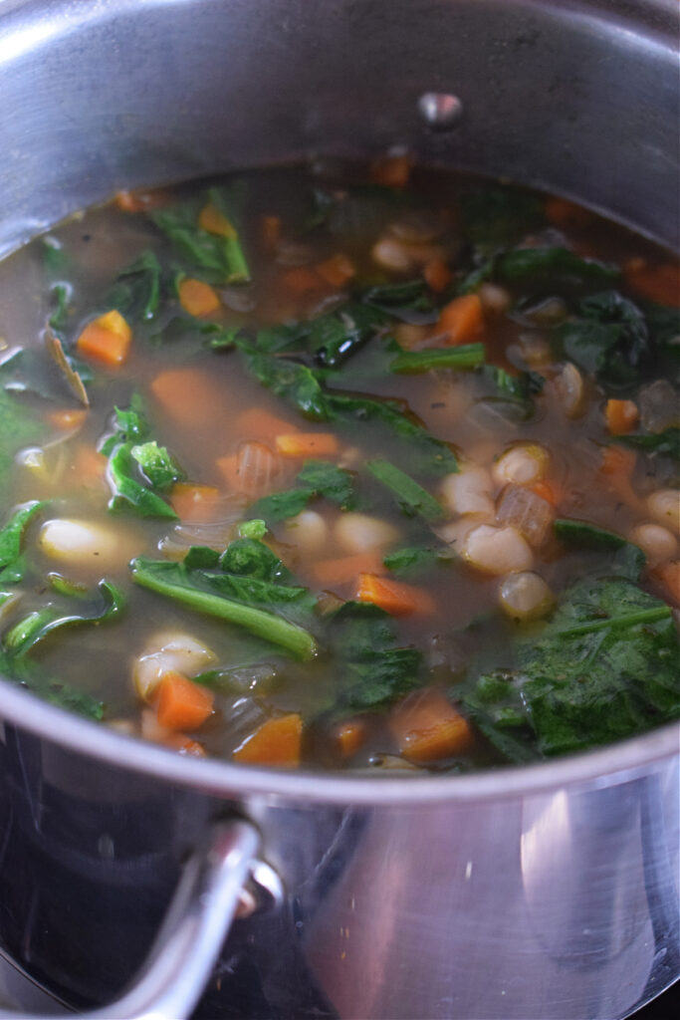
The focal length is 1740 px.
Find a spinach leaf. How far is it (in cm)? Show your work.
Position in the image: (239, 594)
Edges: (136, 559), (310, 619)
Size in the image = sqrt((310 - 136)^2 + (619 - 559)^2) = 184 px
True size: about 3.4 cm
Depth = focal length * true size / size in the image = 1740 * 3.4 / 184 = 32.2 cm
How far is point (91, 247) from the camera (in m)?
0.396
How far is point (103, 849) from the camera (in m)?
0.265
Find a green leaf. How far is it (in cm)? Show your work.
Position in the image: (439, 359)
Edges: (389, 366), (484, 353)
Size in the image = sqrt((484 - 389)^2 + (366 - 353)^2) = 96 px
True size: about 2.1 cm
Depth = focal length * true size / size in the image = 1740 * 2.1 / 96 = 38.1 cm
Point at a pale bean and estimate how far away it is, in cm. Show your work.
Position in the image: (169, 661)
Edges: (132, 677), (204, 645)
Size in the image = sqrt((204 - 132)^2 + (677 - 645)^2) = 79 px
True size: about 1.4 cm
Depth = focal length * true size / size in the image = 1740 * 1.4 / 79 = 30.8 cm
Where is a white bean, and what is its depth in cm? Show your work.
Position in the image: (86, 544)
Edges: (38, 536), (133, 552)
Size in the image = sqrt((133 - 38)^2 + (552 - 536)^2) = 96 px
True size: about 1.9 cm
Depth = focal length * true size / size in the image = 1740 * 1.9 / 96 = 34.4 cm
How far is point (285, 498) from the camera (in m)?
0.345
